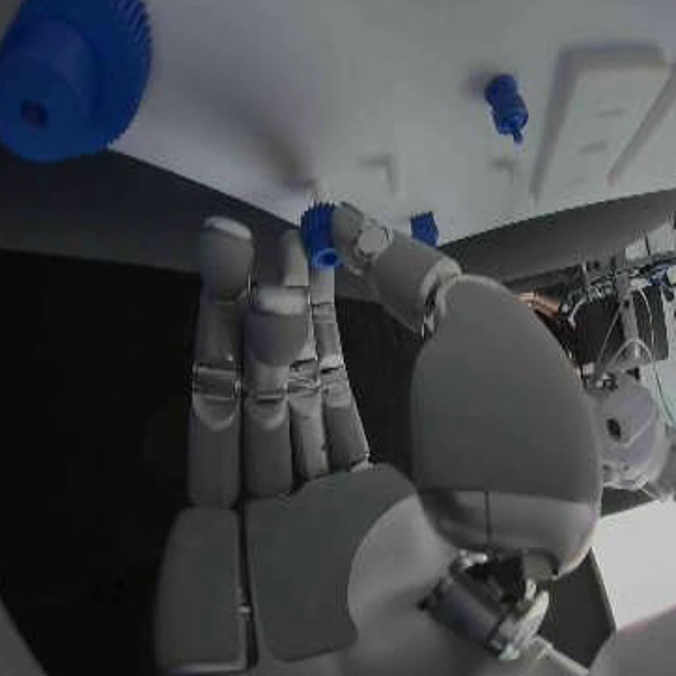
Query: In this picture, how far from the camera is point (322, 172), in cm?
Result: Roughly 11.7 cm.
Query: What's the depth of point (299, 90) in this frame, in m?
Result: Roughly 0.070 m.
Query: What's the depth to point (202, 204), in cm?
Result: Roughly 13.0 cm.
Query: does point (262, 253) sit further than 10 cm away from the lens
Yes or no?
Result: Yes.
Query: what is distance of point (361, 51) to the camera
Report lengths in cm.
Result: Roughly 5.8 cm.
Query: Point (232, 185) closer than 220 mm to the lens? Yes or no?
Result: Yes.
